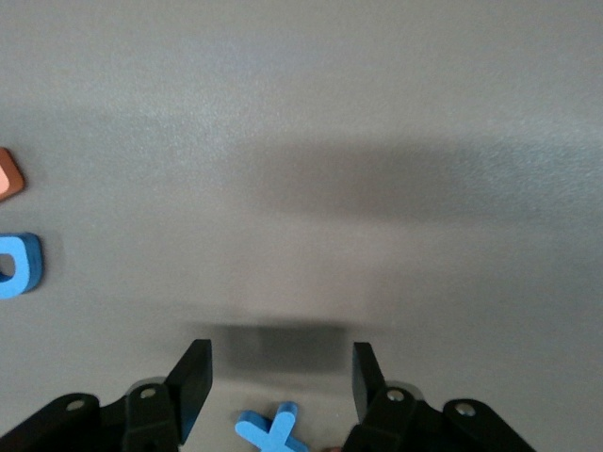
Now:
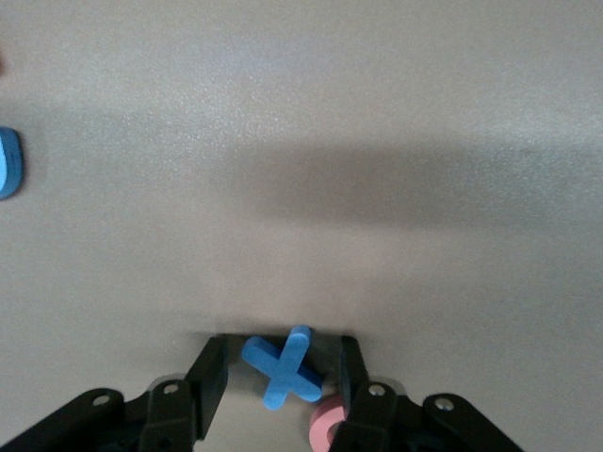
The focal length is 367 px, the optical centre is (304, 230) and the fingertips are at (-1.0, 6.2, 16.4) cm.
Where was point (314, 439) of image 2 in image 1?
out of view
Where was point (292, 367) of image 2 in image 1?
[280, 440]
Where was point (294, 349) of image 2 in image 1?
[282, 424]
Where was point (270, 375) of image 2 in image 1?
[260, 446]
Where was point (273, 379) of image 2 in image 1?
[263, 450]
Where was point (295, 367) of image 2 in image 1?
[283, 440]
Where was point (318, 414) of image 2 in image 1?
out of view
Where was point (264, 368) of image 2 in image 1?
[254, 441]
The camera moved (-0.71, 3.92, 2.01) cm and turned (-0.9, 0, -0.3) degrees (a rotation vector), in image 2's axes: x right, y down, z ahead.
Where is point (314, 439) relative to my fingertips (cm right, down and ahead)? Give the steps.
Match in image 1: out of view, so can't triangulate
Depth ≈ 15.5 cm
Right of the camera = (x - centre x) · depth / focal length = (314 - 304) · 15.5 / 367 = 0.4 cm
Down from the camera = (y - centre y) · depth / focal length = (439 - 230) · 15.5 / 367 = 8.8 cm
Offset = (right, down, depth) - fingertips = (0.4, 8.8, 15.5) - (-1.0, 6.2, 16.4) = (1.4, 2.6, -0.9) cm
If I closed now, would that point be between the fingertips? no
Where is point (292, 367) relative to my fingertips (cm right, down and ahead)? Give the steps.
Match in image 1: (280, 440)
Lens distortion: small
Corrected for the turn = (280, 440) rotated by (0.9, 0, 0.3) degrees = (279, 432)
Parallax in y = 432 - 367 = 65 px
Pixels from centre = 432 - 230 = 202 px
Depth = (focal length · move down - pixels from centre · move ahead) / parallax = (367 · 3.92 - 202 · 2.01) / 65 = (1438.64 - 406.02) / 65 = 1032.62 / 65 = 15.9 cm
Right of the camera = (x - centre x) · depth / focal length = (292 - 304) · 15.9 / 367 = -0.5 cm
Down from the camera = (y - centre y) · depth / focal length = (367 - 230) · 15.9 / 367 = 5.9 cm
Offset = (right, down, depth) - fingertips = (-0.5, 5.9, 15.9) - (-1.0, 6.2, 16.4) = (0.5, -0.3, -0.5) cm
If I closed now, would that point be between the fingertips? yes
